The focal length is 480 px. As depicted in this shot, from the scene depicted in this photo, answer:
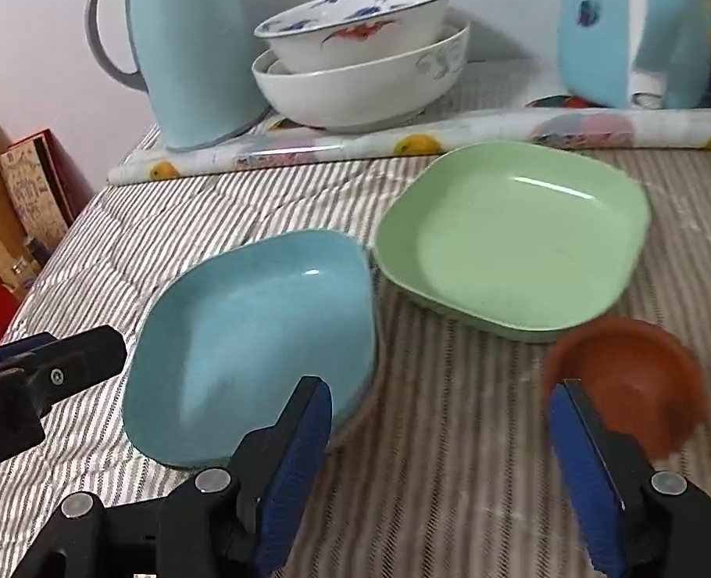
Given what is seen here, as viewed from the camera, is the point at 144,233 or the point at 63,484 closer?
the point at 63,484

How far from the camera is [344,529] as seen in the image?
19.3cm

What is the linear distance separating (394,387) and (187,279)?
148mm

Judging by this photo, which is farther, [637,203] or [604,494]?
[637,203]

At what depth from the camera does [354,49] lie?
1.075 feet

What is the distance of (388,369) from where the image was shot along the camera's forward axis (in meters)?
0.24

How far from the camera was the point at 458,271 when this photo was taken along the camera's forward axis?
0.899 feet

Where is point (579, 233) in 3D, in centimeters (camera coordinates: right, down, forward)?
(13.5, -3.3, 26.8)

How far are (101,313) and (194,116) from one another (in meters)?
0.21

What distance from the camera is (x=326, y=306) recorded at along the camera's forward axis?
0.857ft

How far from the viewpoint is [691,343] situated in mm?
200

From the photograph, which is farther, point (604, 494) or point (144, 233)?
point (144, 233)

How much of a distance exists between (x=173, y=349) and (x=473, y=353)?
17.3cm

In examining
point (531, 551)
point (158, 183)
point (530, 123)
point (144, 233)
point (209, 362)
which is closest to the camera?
point (531, 551)

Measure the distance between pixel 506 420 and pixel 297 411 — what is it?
0.447 ft

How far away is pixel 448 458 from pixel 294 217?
0.690ft

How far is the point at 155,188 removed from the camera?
17.32 inches

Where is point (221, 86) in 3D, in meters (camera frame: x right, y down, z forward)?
(-0.137, -0.193, 0.429)

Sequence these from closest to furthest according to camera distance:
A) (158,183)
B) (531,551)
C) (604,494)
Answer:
1. (604,494)
2. (531,551)
3. (158,183)

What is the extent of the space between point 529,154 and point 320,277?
157mm

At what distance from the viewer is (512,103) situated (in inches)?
15.27

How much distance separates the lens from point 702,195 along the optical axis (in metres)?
0.26

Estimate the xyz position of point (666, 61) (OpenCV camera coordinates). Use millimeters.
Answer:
(218, -165, 265)
